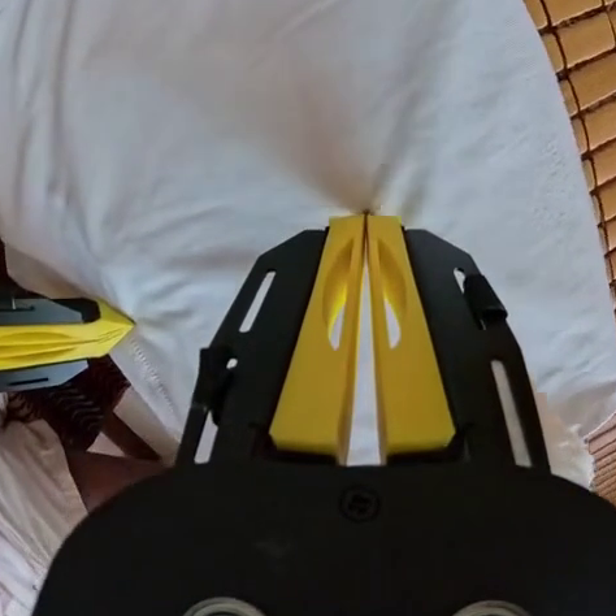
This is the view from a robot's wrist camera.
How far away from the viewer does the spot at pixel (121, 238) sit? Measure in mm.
~180 mm.
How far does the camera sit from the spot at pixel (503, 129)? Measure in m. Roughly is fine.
~0.12 m.
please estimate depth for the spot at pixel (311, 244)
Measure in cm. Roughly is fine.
~11 cm.
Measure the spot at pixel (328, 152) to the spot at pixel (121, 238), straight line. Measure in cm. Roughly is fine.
~12 cm.
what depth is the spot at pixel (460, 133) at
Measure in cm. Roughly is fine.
~12 cm.
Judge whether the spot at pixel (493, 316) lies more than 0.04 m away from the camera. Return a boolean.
True
